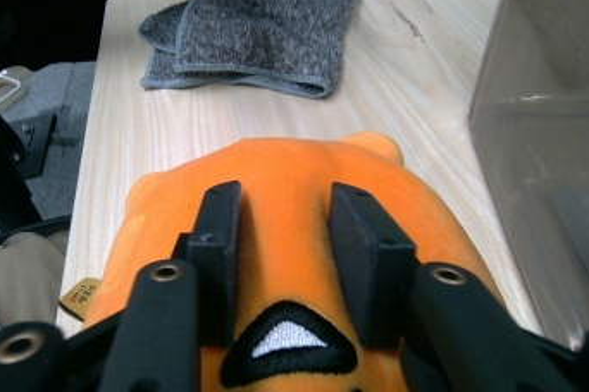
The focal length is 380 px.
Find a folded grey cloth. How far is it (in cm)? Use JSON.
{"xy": [262, 31], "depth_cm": 26.2}
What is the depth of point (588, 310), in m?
0.126
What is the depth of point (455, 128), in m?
0.228
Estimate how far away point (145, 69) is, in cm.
31.1
